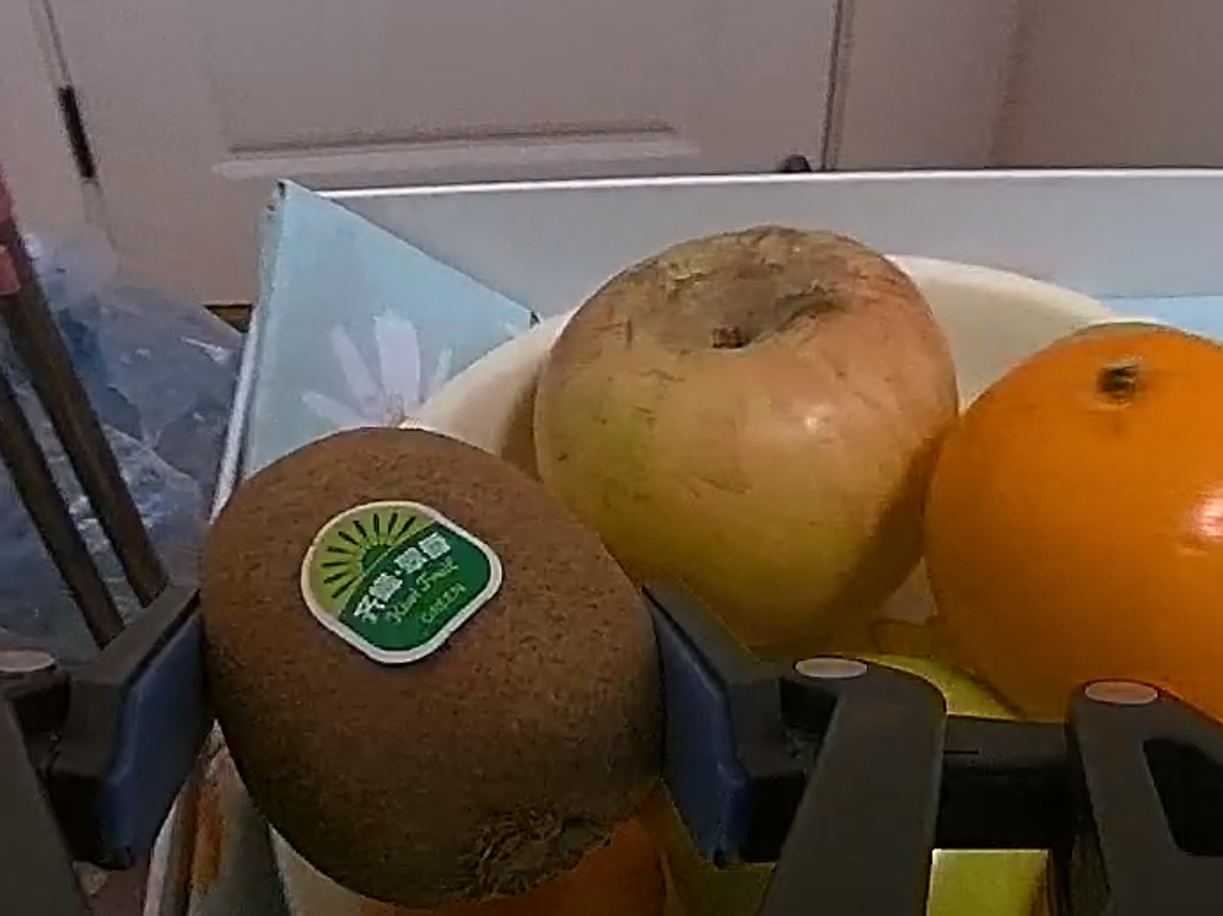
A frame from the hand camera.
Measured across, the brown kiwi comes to 5 cm.
